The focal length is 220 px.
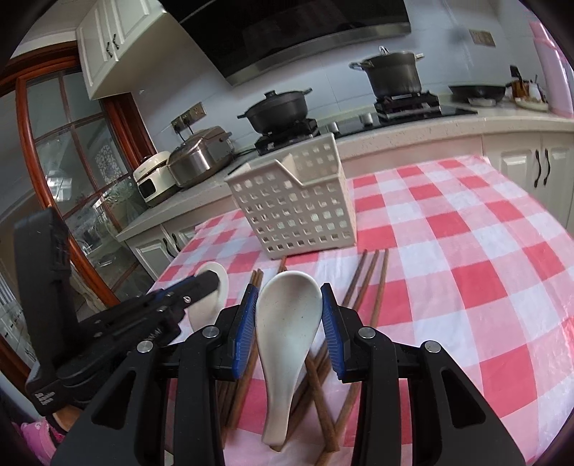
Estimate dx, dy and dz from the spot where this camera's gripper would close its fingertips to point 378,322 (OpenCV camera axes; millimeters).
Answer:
(86, 46, 62)

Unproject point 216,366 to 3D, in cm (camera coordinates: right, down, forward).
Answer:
(-2.4, 4.4, 6.3)

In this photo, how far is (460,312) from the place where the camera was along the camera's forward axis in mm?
153

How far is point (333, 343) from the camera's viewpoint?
0.078m

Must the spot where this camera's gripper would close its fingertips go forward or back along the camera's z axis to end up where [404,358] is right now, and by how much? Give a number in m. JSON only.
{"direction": "back", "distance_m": 0.065}

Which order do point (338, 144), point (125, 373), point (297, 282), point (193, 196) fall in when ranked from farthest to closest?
point (193, 196) → point (338, 144) → point (297, 282) → point (125, 373)

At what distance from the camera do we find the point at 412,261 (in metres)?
0.234

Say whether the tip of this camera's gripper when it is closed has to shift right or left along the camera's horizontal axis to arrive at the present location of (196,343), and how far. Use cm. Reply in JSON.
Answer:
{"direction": "left", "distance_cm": 3.4}

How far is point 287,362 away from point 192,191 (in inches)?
31.38

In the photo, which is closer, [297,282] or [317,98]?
[297,282]

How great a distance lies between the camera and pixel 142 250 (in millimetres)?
930

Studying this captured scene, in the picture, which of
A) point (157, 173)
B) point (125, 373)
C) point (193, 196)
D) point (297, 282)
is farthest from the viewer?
point (157, 173)

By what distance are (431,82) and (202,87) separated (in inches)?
47.33

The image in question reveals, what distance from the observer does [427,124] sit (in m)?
0.396

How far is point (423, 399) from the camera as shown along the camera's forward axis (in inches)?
1.85

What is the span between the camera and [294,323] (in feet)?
0.399

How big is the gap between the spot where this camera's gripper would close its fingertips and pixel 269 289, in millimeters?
14

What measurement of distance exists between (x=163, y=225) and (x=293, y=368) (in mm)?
859

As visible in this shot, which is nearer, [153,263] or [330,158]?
[330,158]

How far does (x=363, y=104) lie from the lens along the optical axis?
2.883 ft

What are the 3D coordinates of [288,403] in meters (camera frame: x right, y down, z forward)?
(0.000, 0.089, 0.095)

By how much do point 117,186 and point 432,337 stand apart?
5.687 ft

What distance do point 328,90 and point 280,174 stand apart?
35.27 inches

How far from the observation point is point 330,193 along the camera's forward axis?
0.264 metres

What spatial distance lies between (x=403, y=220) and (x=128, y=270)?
1.428 m

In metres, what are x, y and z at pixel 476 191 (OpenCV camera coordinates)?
(0.331, -0.081, 0.278)

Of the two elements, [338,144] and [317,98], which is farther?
[317,98]
